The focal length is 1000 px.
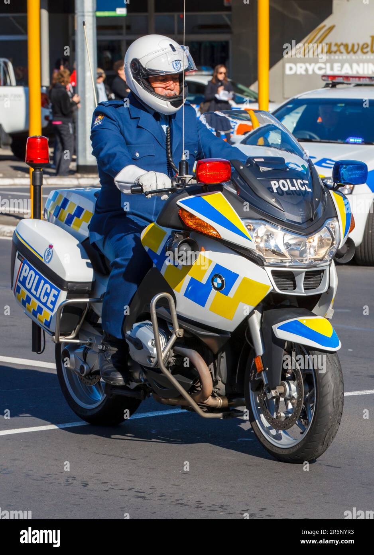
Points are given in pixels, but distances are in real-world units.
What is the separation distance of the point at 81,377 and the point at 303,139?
7103 mm

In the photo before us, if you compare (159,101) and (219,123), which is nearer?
(159,101)

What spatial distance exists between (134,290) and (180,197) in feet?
2.01

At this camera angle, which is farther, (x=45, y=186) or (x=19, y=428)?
(x=45, y=186)

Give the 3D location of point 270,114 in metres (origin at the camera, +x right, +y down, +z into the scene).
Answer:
(0.45, -0.88, 5.41)

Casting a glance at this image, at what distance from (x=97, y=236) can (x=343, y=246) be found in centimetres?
386

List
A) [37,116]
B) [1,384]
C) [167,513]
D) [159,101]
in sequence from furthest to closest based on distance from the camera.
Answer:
1. [37,116]
2. [1,384]
3. [159,101]
4. [167,513]

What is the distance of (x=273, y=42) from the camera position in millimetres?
32656

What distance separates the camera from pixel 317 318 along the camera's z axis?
453 cm

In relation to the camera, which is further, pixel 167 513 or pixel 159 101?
pixel 159 101

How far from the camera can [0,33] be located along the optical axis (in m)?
35.0

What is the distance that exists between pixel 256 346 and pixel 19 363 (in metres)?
3.00

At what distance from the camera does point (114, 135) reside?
5.07m

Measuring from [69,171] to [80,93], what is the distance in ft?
7.59

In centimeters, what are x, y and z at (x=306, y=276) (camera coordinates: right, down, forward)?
(54, 0, 459)

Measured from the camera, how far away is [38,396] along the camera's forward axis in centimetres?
628

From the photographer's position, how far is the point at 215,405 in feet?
15.6

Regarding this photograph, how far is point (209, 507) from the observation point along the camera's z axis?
4.34m

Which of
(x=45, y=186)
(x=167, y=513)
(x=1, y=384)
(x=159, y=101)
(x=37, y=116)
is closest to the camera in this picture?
(x=167, y=513)

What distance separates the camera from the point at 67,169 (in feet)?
61.7

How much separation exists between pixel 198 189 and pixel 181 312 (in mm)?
578

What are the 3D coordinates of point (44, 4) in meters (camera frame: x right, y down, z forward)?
(-4.22, -8.09, 29.70)

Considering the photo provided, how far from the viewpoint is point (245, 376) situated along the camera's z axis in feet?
15.7
